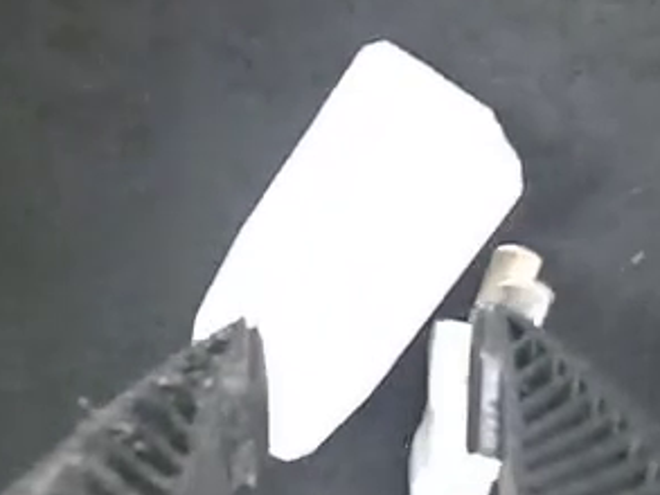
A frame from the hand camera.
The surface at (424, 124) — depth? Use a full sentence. The camera is separated from the surface at (424, 124) by 13.7 cm.
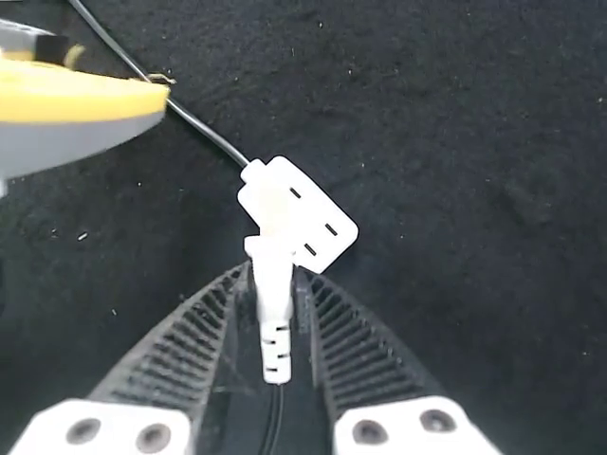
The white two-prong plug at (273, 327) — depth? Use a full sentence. The camera is separated from the white two-prong plug at (273, 327) by 12.7 cm.
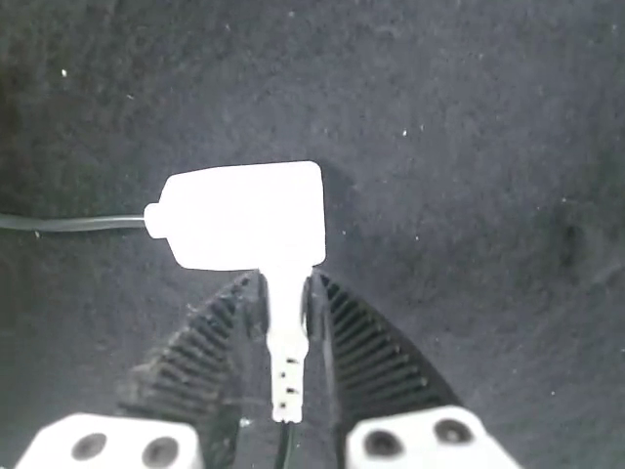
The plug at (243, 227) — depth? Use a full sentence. The camera is separated from the plug at (243, 227) by 13.4 cm.
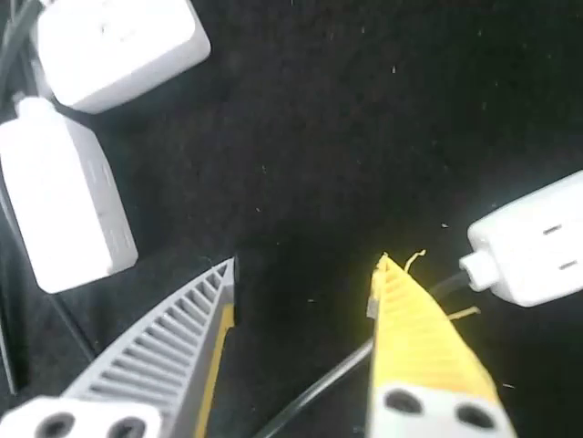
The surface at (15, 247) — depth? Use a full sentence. The camera is separated from the surface at (15, 247) by 14.4 cm.
